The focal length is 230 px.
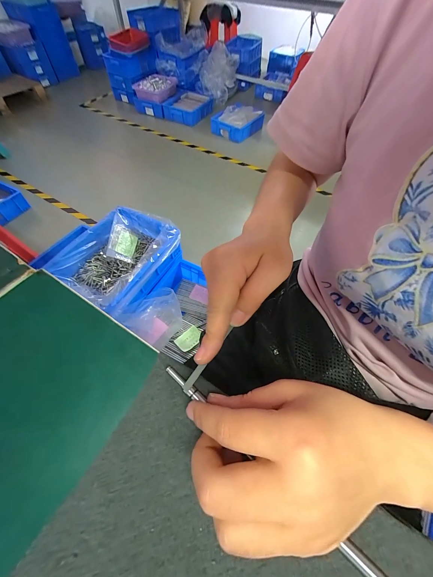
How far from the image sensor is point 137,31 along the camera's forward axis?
1436 millimetres

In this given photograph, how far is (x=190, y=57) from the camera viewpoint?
6.078ft

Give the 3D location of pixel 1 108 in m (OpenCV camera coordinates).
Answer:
(-1.364, -1.141, 1.428)

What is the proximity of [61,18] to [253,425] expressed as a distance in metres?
2.546

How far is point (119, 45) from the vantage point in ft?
4.699

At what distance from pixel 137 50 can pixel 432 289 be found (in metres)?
2.174

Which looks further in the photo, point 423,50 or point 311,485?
point 423,50

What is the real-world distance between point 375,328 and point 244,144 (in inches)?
73.41

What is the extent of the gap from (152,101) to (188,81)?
1.321 feet

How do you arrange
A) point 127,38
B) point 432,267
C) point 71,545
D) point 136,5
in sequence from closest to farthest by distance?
1. point 71,545
2. point 432,267
3. point 136,5
4. point 127,38

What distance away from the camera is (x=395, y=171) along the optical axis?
15.7 cm

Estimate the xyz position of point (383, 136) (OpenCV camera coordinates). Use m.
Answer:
(0.118, -0.107, 0.159)

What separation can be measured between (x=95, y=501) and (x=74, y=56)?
2666 millimetres

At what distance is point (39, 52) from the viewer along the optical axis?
1.525 meters

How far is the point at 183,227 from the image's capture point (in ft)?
5.853

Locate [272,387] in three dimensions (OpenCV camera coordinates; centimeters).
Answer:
(3.7, 6.6, 15.0)

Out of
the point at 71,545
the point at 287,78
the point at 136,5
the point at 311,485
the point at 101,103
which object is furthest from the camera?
the point at 287,78

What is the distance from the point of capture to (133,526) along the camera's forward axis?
129mm

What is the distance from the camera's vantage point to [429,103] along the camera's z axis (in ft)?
0.441

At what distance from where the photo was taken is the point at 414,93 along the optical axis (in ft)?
0.459

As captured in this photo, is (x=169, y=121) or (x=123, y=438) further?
(x=169, y=121)

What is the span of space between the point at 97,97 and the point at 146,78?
0.428m

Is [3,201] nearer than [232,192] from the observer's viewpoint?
Yes
